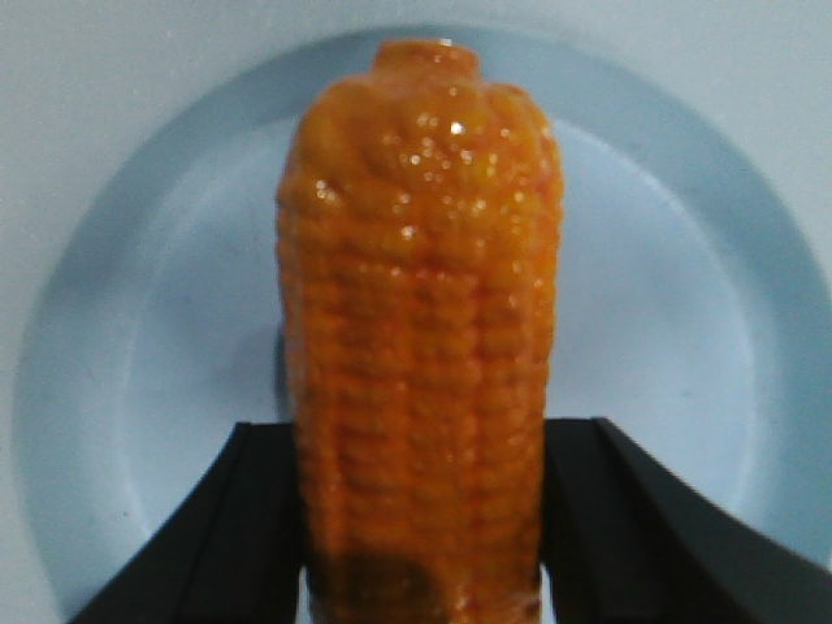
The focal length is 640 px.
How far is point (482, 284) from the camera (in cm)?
8.3
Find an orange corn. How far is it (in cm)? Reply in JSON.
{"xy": [420, 191], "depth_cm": 8.0}
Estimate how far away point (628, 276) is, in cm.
16.0
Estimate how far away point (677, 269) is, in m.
0.160
